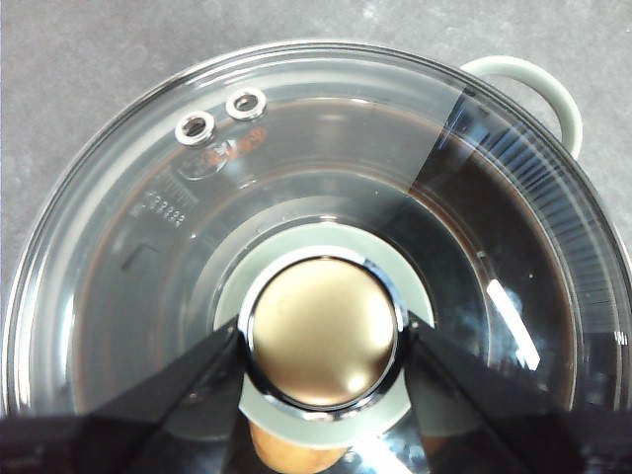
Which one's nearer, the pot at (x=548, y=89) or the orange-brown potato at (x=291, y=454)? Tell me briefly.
Going with the orange-brown potato.

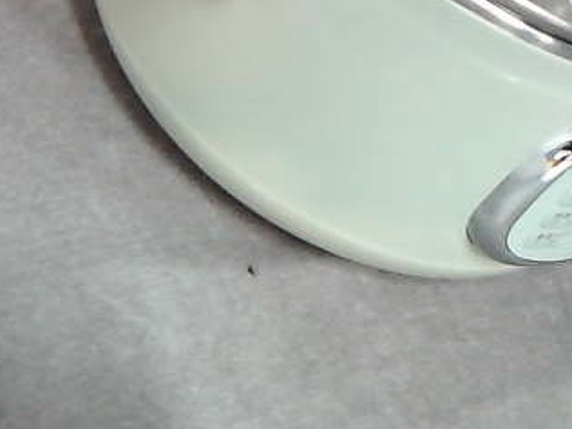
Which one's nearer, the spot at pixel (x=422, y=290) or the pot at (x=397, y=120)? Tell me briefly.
Going with the pot at (x=397, y=120).

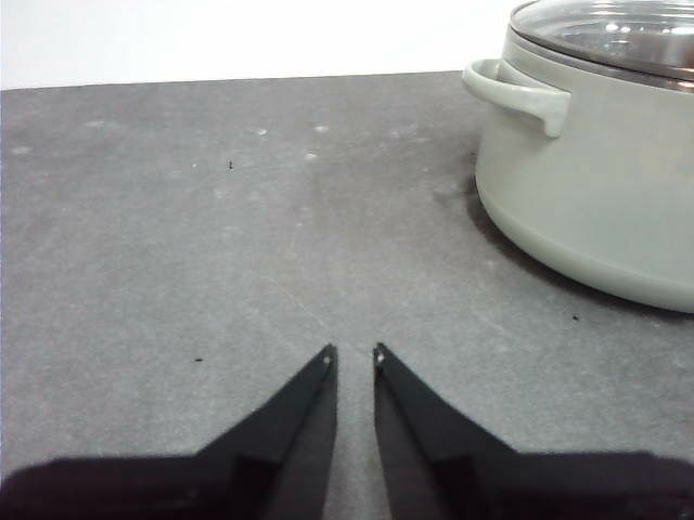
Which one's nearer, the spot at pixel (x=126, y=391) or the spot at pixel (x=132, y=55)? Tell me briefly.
Going with the spot at pixel (x=126, y=391).

